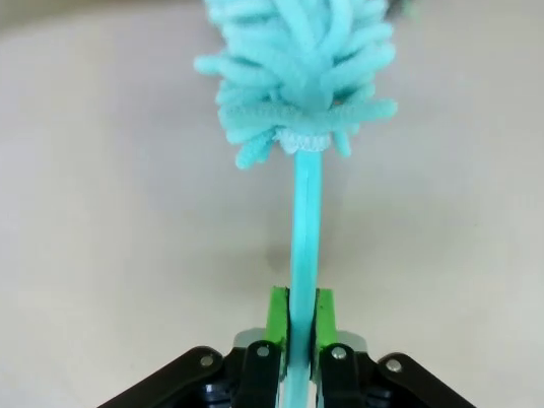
Checking: how far is pixel (488, 261) from pixel (503, 151), in millimetres? A rough figure will do. Tell me briefly.
70 millimetres
Estimate the real-world distance between pixel (192, 310) and pixel (515, 121). In millimetres, please. A rough figure will do. Answer in a sentence.
My estimate is 240 millimetres.
how far away is pixel (283, 277) from the camera in this shot
In millimetres, please. A rough figure will do. Tell me briefly.
Close to 225 millimetres.
Next, the distance between pixel (283, 277) and pixel (389, 328). In millimetres, please. A rough figure will do. Tell me briefly.
Roughly 77 millimetres.
When you look at this photo, can you tell me which of the two, pixel (192, 310) or pixel (344, 113), is positioned farther away from the camera that took it? Tell me briefly.
Farther: pixel (192, 310)
Find the distance between pixel (503, 151) and the camera. In millimetres, please. A rough figure will do. Tell me briefly.
Roughly 194 millimetres.
Please report the distance between the lens and pixel (389, 328). In millimetres, please. A rough figure will do. Tell me briefly.
224 millimetres.
